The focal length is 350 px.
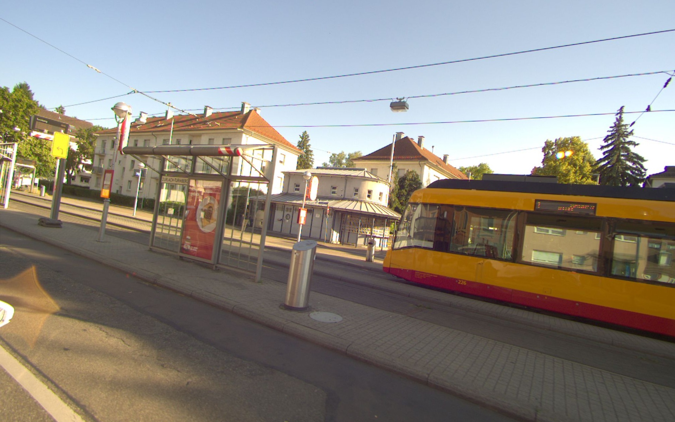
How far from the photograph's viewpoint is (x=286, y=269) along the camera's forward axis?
34.0ft

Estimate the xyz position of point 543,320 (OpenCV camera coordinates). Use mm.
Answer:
(4409, 2073, 7478)

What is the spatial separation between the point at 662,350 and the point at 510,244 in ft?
11.2

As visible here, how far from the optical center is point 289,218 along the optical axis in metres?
29.1

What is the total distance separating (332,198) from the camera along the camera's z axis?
29110 mm

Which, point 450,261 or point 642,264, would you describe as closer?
point 642,264

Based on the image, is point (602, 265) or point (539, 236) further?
point (539, 236)

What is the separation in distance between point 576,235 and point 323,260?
9.04 meters

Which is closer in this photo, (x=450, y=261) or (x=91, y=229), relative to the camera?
(x=450, y=261)

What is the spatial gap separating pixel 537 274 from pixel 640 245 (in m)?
2.07

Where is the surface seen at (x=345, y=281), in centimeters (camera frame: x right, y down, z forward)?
(17, 161, 949)

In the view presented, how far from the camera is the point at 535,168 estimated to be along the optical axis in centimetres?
3745

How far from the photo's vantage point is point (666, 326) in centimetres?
721

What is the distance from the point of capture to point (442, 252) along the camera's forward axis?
9740 mm

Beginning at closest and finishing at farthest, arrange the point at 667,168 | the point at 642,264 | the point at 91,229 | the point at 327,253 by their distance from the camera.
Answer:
the point at 642,264, the point at 91,229, the point at 327,253, the point at 667,168

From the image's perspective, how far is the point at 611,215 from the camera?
788cm

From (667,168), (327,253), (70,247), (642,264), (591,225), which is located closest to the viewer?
(642,264)

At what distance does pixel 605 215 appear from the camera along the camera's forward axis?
7.94 metres

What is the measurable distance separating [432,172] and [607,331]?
37157 mm

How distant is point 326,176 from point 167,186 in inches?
835

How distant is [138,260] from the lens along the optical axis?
7.73 metres

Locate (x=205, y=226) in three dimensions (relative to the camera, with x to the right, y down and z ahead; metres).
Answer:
(-3.06, 0.13, 7.96)

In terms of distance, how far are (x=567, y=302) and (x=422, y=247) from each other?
371 cm
